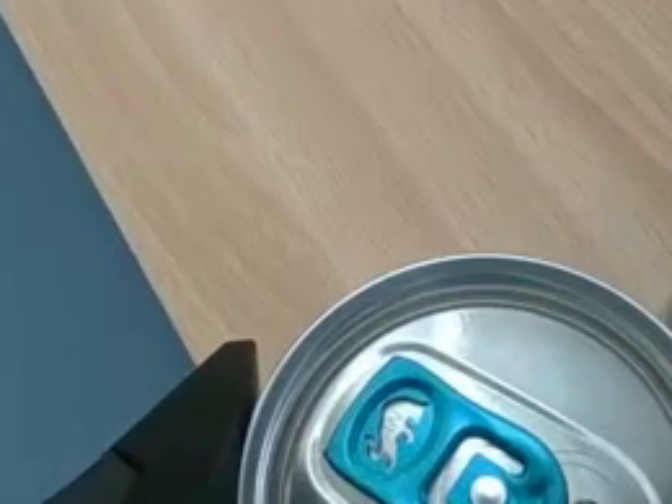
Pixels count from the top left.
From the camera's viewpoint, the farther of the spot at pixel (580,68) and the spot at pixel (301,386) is the spot at pixel (580,68).
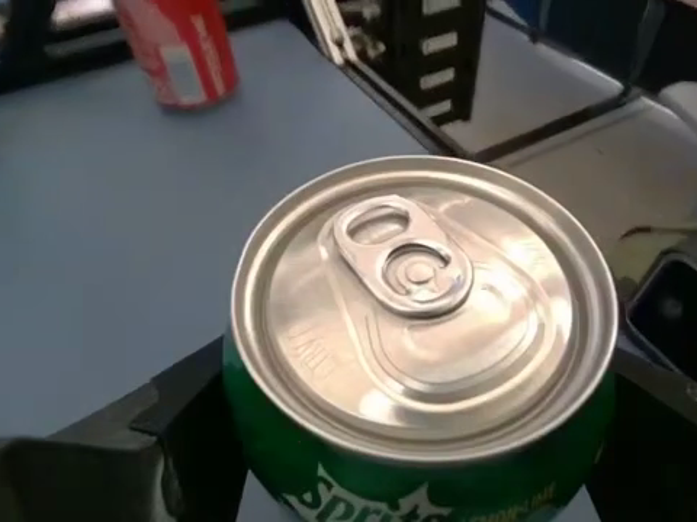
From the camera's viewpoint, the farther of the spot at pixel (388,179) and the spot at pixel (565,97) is the spot at pixel (565,97).
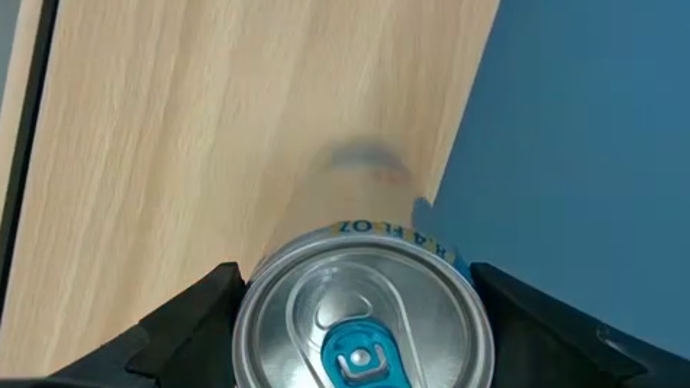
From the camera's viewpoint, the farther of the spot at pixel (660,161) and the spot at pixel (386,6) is the spot at pixel (660,161).
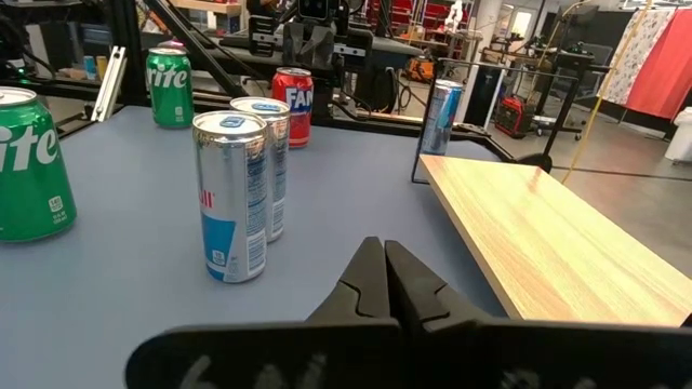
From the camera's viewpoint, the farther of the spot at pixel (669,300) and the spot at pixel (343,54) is the spot at pixel (343,54).
